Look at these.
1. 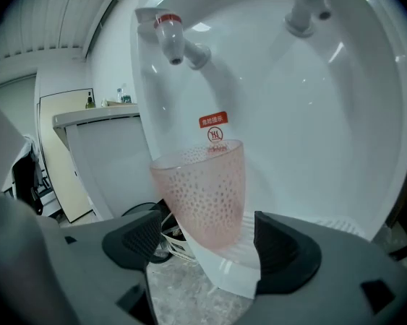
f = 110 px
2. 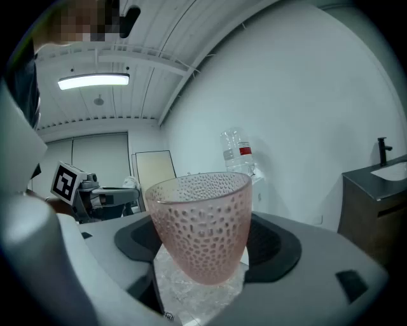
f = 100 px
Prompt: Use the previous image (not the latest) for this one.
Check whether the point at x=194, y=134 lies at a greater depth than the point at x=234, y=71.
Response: yes

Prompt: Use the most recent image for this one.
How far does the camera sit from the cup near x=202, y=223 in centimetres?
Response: 4.6 cm

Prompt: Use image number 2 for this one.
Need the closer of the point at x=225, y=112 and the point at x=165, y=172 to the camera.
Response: the point at x=225, y=112

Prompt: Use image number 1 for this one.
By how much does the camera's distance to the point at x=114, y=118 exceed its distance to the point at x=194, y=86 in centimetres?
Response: 32.5 cm

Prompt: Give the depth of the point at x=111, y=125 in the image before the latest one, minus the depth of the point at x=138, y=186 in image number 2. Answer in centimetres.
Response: -130.4 cm

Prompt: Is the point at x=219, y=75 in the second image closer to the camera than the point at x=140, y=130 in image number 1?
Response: no

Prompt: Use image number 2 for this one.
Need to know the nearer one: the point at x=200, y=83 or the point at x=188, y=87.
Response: the point at x=200, y=83

